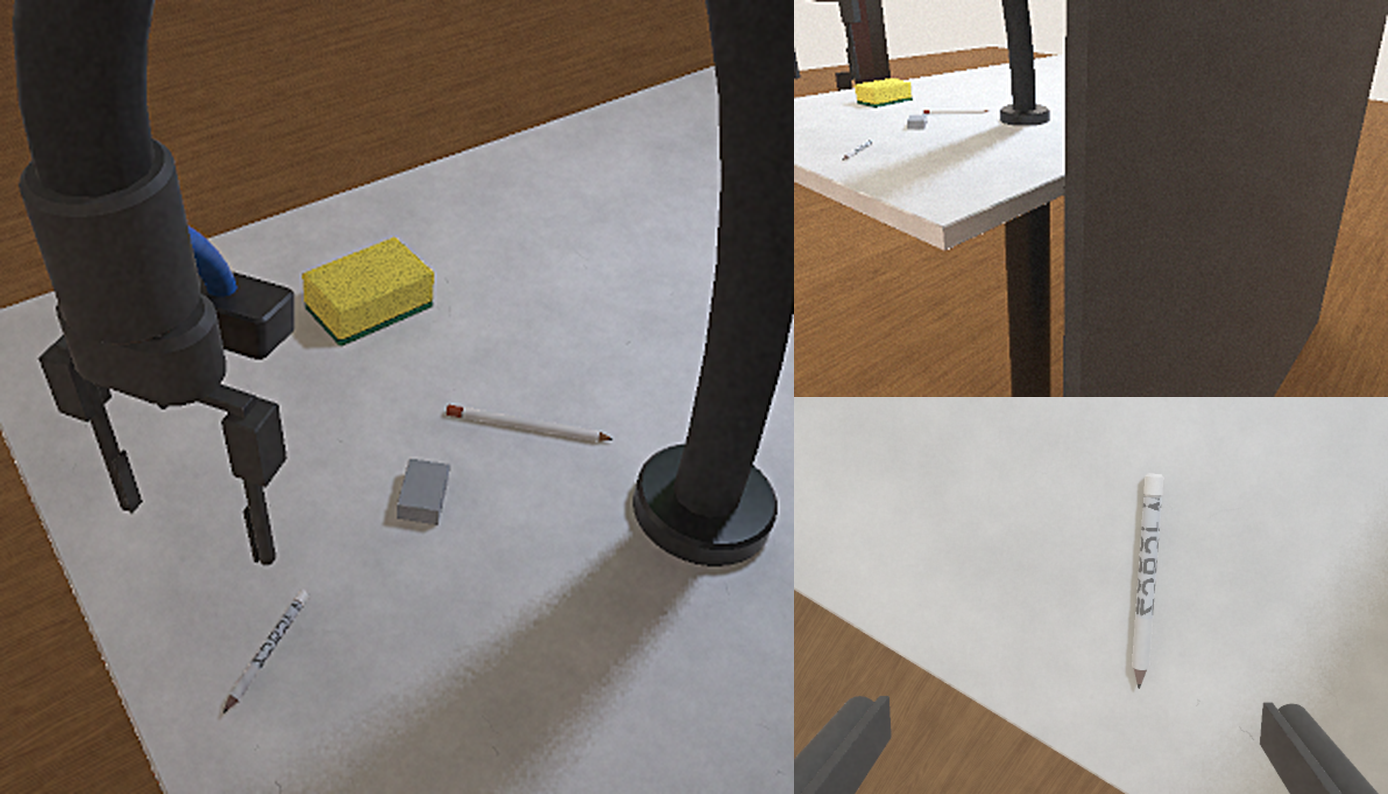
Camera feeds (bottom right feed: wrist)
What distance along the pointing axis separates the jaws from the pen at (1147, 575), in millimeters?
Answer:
98 millimeters.
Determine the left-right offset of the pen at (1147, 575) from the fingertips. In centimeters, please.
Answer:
Right: 2.8 centimeters.
